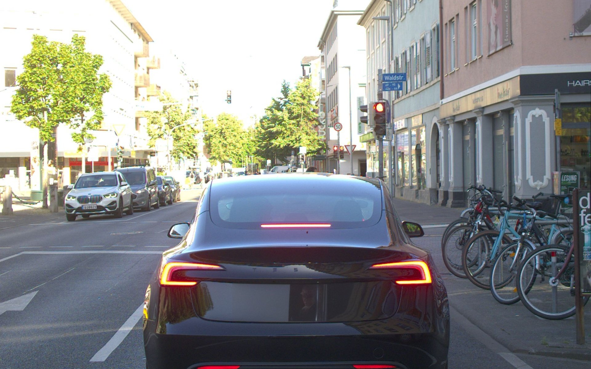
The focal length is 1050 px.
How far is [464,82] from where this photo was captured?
122 feet

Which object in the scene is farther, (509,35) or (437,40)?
(437,40)

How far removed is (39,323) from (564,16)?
1990cm

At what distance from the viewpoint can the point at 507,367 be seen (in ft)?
26.2

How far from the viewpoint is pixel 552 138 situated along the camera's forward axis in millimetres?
26996

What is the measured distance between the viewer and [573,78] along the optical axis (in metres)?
26.8

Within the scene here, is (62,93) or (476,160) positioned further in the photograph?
(62,93)

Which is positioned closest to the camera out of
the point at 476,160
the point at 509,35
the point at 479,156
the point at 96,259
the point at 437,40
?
the point at 96,259

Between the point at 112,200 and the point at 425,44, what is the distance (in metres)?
17.8

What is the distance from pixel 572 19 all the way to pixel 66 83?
24.5m

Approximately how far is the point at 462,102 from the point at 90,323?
2808 cm

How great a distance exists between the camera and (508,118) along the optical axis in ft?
106

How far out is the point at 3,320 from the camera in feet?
34.6

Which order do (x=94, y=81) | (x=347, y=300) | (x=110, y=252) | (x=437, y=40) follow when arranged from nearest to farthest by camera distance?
1. (x=347, y=300)
2. (x=110, y=252)
3. (x=437, y=40)
4. (x=94, y=81)

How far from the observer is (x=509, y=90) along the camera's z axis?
29.6 m

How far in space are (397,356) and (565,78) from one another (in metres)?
22.4

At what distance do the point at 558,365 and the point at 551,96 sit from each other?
64.8 ft

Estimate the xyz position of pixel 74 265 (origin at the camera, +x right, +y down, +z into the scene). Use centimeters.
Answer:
(-345, 132, 1661)

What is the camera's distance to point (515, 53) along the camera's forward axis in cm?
2912

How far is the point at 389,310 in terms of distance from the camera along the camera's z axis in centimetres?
569

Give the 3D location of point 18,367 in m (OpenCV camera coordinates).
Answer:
(-2.11, 1.43, 8.09)

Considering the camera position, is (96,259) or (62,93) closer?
(96,259)

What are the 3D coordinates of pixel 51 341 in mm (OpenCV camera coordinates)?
(-2126, 1405, 9259)
